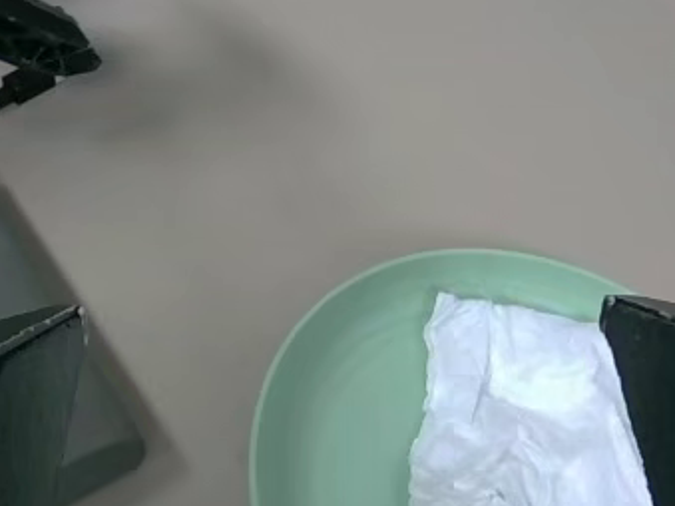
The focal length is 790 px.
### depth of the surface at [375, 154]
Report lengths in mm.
The camera is 373 mm from the surface at [375, 154].

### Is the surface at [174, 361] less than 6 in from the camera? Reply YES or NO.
NO

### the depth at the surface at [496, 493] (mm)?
Maybe 264 mm.

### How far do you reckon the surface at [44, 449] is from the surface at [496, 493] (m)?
approx 0.206 m

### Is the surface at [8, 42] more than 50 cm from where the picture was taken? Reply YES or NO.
NO

